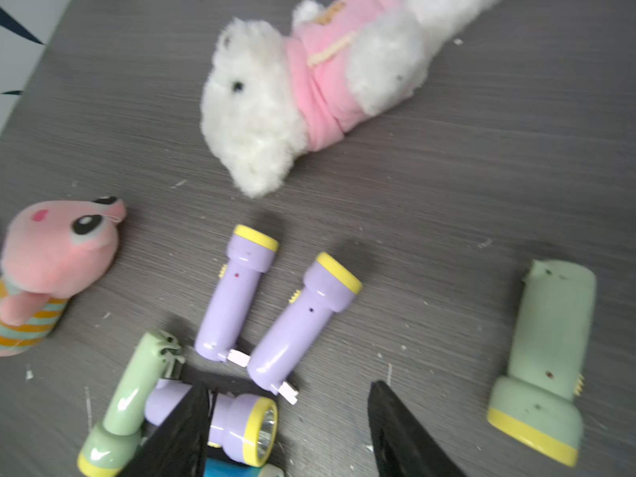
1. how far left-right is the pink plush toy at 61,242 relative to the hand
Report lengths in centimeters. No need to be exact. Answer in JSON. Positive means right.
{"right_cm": -24}
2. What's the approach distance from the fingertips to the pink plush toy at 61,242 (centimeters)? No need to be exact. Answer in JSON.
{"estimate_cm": 18}
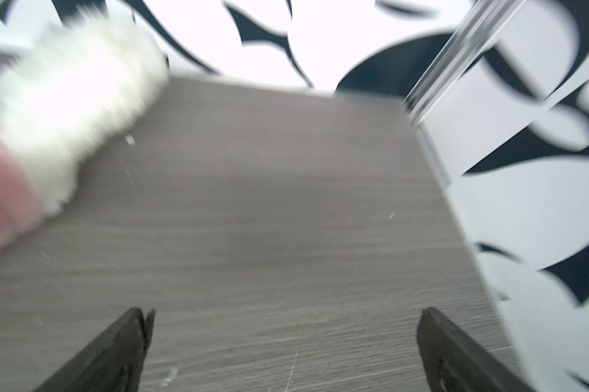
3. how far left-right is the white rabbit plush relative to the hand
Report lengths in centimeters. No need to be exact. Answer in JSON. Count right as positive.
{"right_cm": -18}
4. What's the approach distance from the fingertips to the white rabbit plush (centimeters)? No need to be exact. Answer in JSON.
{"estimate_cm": 9}
